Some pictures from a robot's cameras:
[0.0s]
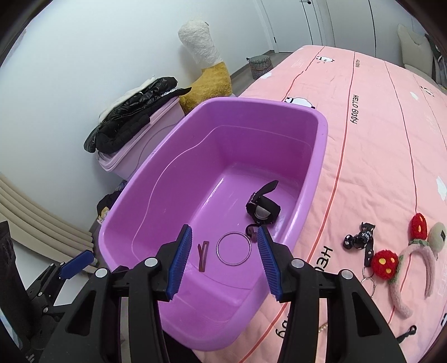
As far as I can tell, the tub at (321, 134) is 0.197 m from the camera.
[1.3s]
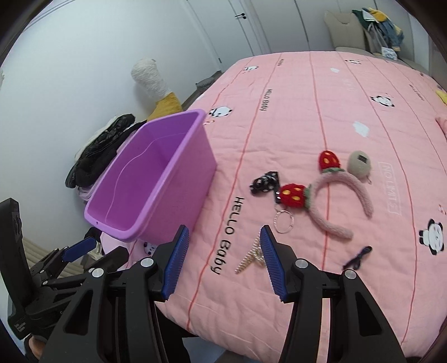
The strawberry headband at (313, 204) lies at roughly 0.323 m from the camera.
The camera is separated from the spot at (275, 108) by 0.597 m.
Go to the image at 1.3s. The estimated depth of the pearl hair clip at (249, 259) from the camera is 0.337 m.
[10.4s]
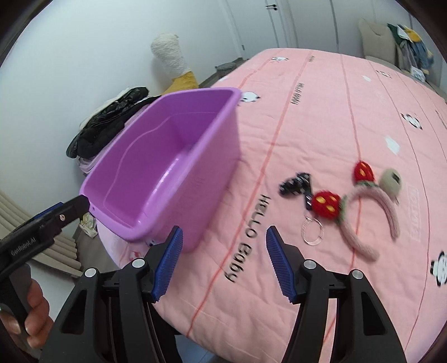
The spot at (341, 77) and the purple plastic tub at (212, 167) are 0.865 m apart.
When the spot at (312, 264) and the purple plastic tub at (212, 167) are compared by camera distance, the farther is the purple plastic tub at (212, 167).
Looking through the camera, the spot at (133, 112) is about 1.001 m away.
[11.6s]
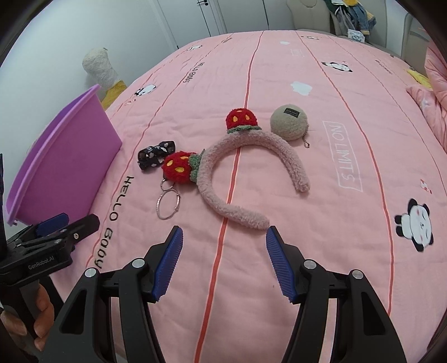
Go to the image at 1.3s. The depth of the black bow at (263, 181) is 0.397 m.
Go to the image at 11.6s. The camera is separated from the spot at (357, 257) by 0.156 m.
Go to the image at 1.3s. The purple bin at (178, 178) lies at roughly 0.340 m from the camera.
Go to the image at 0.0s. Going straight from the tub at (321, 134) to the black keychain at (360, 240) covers 0.217 m.
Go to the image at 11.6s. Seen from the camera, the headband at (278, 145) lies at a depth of 0.244 m.
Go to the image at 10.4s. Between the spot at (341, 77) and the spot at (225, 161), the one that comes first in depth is the spot at (225, 161).
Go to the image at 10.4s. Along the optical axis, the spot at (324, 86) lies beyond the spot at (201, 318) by 0.294 m.
